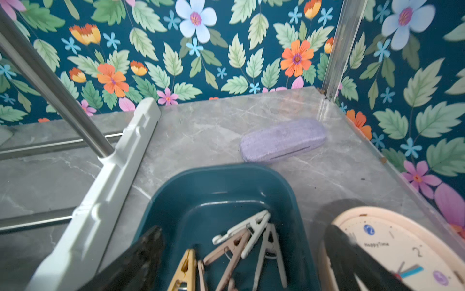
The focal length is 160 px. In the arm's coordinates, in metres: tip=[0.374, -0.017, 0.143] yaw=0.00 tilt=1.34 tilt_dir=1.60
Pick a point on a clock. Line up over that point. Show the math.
Clock: at (392, 241)
Spot straight below the gripper: (251, 285)
Offset right in the picture ≈ 0.144 m
Offset up in the picture ≈ 0.026 m
Picture right, in the arm's axes = (cos(yaw), sin(yaw)) = (cos(0.00), sin(0.00)) = (1.000, 0.000)
Picture up, in the arm's axes = (-sin(yaw), cos(yaw)) = (0.000, 1.000)
Move = offset right × picture right + offset up × picture up = 0.144 × (1.000, 0.000) + 0.026 × (0.000, 1.000) = (0.144, 0.026) m
New position = tip + move = (0.374, -0.017) + (0.144, 0.026) = (0.518, 0.009) m
Length of the move = √(0.144² + 0.026²) = 0.146 m
Lined up before moving (within 0.02 m)? 0.146 ≥ 0.02, so no
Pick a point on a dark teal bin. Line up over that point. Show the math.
Dark teal bin: at (216, 191)
Spot straight below the gripper: (251, 285)
Offset right in the picture ≈ -0.041 m
Offset up in the picture ≈ 0.090 m
Picture right, in the arm's axes = (cos(yaw), sin(yaw)) = (cos(0.00), sin(0.00)) = (1.000, 0.000)
Picture up, in the arm's axes = (-sin(yaw), cos(yaw)) = (0.000, 1.000)
Move = offset right × picture right + offset up × picture up = -0.041 × (1.000, 0.000) + 0.090 × (0.000, 1.000) = (-0.041, 0.090) m
New position = tip + move = (0.374, -0.017) + (-0.041, 0.090) = (0.333, 0.073) m
Length of the move = √((-0.041)² + 0.090²) = 0.099 m
Lined up before moving (within 0.02 m)? 0.099 ≥ 0.02, so no
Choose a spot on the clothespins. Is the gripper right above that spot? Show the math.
Clothespins: at (241, 249)
Spot straight below the gripper: (251, 285)
Offset right in the picture ≈ -0.008 m
Offset up in the picture ≈ 0.027 m
Picture right, in the arm's axes = (cos(yaw), sin(yaw)) = (cos(0.00), sin(0.00)) = (1.000, 0.000)
Picture up, in the arm's axes = (-sin(yaw), cos(yaw)) = (0.000, 1.000)
Move = offset right × picture right + offset up × picture up = -0.008 × (1.000, 0.000) + 0.027 × (0.000, 1.000) = (-0.008, 0.027) m
New position = tip + move = (0.374, -0.017) + (-0.008, 0.027) = (0.366, 0.010) m
Length of the move = √((-0.008)² + 0.027²) = 0.028 m
Lined up (within 0.02 m)? 0.028 ≥ 0.02, so no
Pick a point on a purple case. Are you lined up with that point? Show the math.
Purple case: at (282, 141)
Spot straight below the gripper: (251, 285)
Offset right in the picture ≈ 0.061 m
Offset up in the picture ≈ 0.170 m
Picture right, in the arm's axes = (cos(yaw), sin(yaw)) = (cos(0.00), sin(0.00)) = (1.000, 0.000)
Picture up, in the arm's axes = (-sin(yaw), cos(yaw)) = (0.000, 1.000)
Move = offset right × picture right + offset up × picture up = 0.061 × (1.000, 0.000) + 0.170 × (0.000, 1.000) = (0.061, 0.170) m
New position = tip + move = (0.374, -0.017) + (0.061, 0.170) = (0.435, 0.153) m
Length of the move = √(0.061² + 0.170²) = 0.181 m
Lined up (within 0.02 m)? 0.181 ≥ 0.02, so no
